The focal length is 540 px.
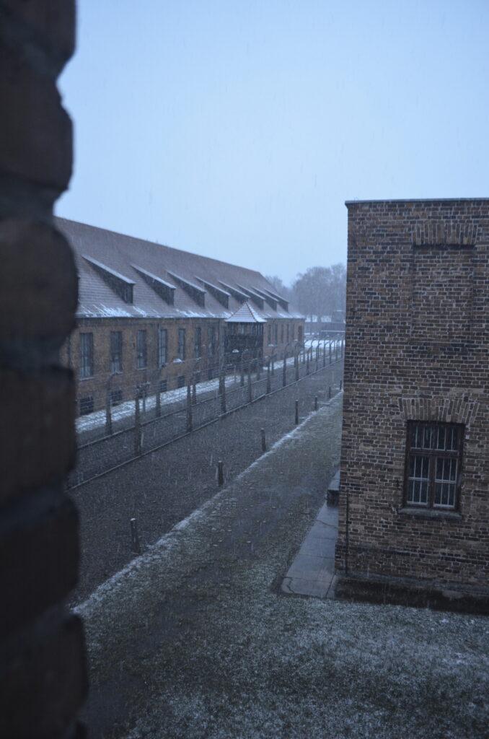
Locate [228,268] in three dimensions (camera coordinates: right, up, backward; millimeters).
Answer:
(-1664, 10393, -55594)

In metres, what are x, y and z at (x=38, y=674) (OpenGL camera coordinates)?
(-0.35, -0.52, -0.92)

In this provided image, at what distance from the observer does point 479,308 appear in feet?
32.4

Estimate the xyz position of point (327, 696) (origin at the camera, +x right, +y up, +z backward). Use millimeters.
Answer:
(1162, -4561, -7559)

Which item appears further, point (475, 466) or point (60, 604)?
point (475, 466)

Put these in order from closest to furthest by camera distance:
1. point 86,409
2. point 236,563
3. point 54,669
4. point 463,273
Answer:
1. point 54,669
2. point 463,273
3. point 236,563
4. point 86,409

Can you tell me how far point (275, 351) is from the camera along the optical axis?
53562 mm

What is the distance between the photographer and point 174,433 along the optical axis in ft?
77.5

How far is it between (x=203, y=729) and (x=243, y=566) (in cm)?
457

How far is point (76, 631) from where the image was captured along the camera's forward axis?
103 centimetres

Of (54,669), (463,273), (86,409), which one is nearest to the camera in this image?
(54,669)

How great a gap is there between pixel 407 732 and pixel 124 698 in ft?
12.5

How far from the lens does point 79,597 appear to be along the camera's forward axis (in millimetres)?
10094

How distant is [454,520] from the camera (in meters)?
10.3

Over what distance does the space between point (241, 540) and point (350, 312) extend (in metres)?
6.09

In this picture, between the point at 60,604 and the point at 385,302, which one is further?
the point at 385,302

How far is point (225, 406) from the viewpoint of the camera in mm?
28281

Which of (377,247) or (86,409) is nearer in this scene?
(377,247)

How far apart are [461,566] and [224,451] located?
38.5ft

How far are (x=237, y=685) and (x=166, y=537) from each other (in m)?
5.48

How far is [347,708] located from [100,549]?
6.77 m

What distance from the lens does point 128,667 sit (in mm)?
8195

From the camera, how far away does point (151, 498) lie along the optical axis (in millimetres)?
15711
